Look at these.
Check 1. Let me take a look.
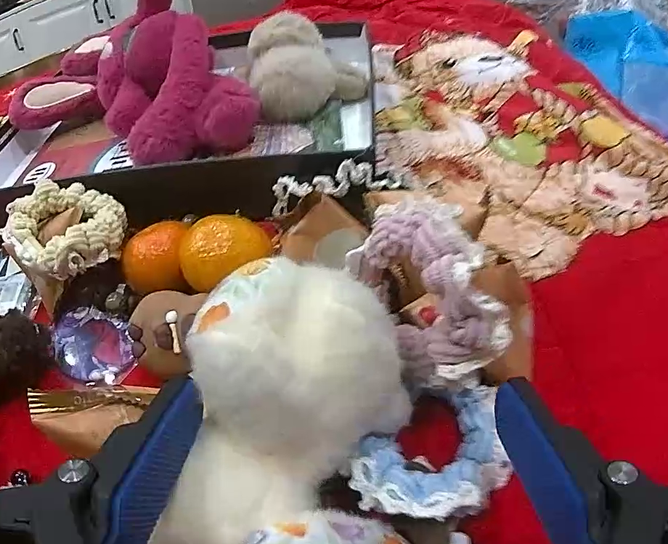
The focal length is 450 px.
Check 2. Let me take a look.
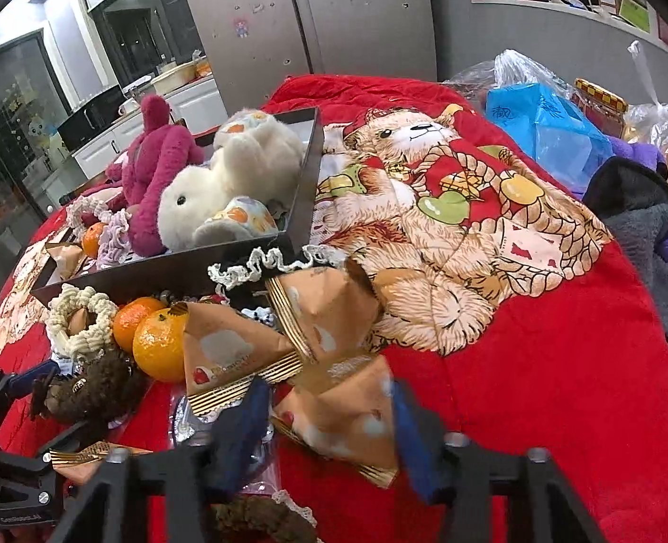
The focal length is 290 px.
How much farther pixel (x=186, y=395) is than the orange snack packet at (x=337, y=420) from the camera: 3.4 centimeters.
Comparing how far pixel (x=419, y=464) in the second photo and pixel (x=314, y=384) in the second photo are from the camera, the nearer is pixel (x=419, y=464) in the second photo.
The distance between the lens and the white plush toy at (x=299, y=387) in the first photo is 10.3 centimeters.
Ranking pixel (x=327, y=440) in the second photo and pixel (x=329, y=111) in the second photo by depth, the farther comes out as pixel (x=329, y=111) in the second photo.
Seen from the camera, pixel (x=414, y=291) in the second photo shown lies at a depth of 14.8 centimeters.
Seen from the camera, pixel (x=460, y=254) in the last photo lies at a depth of 16.0 centimeters.
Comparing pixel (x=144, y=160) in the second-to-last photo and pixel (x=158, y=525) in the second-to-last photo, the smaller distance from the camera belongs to pixel (x=158, y=525) in the second-to-last photo.
